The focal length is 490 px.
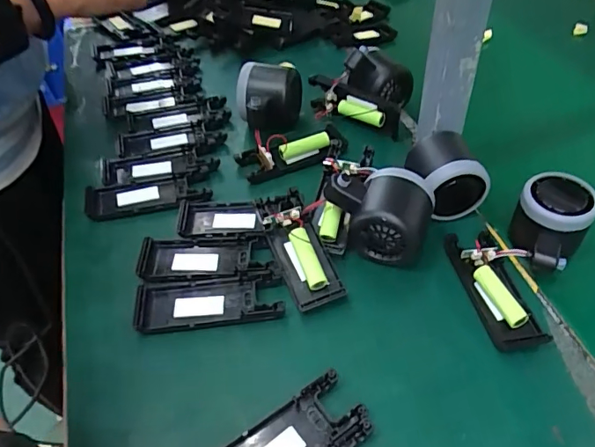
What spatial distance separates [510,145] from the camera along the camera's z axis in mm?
586

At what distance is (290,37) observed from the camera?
0.663 metres

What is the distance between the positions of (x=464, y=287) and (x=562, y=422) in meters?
0.112

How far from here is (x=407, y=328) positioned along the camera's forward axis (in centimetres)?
34.5

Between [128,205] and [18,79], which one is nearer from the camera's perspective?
[128,205]

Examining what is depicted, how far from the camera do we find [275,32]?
66.9cm

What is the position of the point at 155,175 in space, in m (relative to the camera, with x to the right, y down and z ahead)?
(-0.130, -0.044, 0.470)

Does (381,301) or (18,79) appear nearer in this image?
(381,301)

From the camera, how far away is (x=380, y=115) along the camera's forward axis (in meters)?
0.495

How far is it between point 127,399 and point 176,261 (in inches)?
4.33

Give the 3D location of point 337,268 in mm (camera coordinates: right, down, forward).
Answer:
(32, 36, 390)

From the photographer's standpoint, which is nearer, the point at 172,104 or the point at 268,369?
the point at 268,369

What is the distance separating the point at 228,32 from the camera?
2.169 feet

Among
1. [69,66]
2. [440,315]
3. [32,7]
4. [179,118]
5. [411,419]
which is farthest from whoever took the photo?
[69,66]

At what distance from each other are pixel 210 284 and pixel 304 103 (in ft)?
0.825

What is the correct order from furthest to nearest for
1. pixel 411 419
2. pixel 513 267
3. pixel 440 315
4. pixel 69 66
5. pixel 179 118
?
1. pixel 69 66
2. pixel 179 118
3. pixel 513 267
4. pixel 440 315
5. pixel 411 419

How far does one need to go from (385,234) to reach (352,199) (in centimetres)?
3.6

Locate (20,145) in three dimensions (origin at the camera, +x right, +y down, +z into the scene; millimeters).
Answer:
(-319, -89, 602)

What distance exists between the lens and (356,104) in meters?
0.506

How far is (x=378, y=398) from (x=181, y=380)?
13.0cm

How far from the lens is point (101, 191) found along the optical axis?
1.480 feet

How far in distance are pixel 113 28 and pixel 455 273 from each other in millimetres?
559

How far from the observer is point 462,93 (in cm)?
41.1
